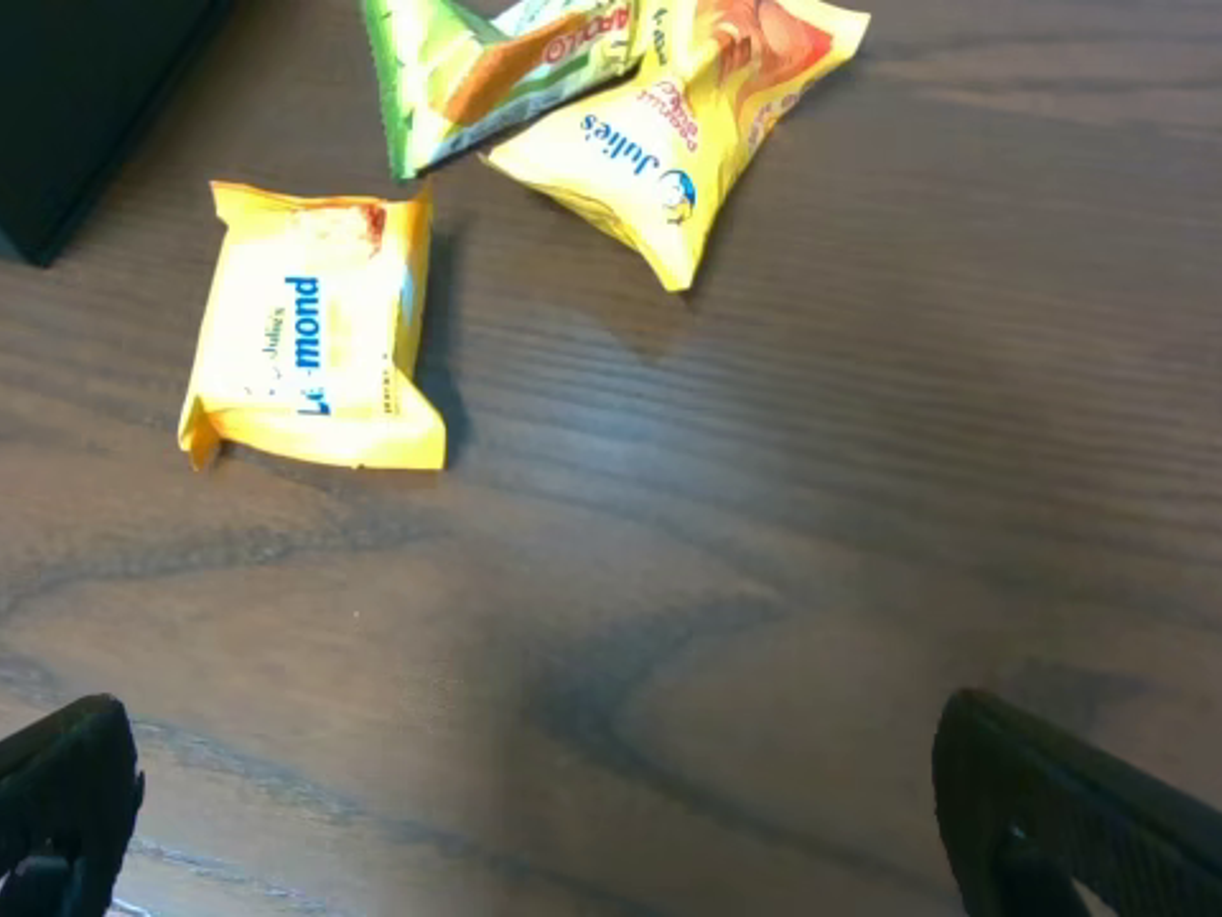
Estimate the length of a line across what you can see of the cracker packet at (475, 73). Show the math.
Physical size ≈ 7.7 cm
Edge pixels: (383, 90), (636, 45)
Size in pixels = √((636 − 383)² + (90 − 45)²) = 257 px
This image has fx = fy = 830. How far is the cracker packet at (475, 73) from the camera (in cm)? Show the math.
Distance = focal length × physical size / size in pixels = 830 × 7.7 / 257 = 24.9 cm
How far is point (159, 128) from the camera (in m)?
0.25
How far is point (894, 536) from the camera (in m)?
0.20
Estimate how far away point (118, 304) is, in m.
0.22
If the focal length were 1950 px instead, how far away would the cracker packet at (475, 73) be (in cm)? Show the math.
Distance = focal length × physical size / size in pixels = 1950 × 7.7 / 257 = 58.4 cm
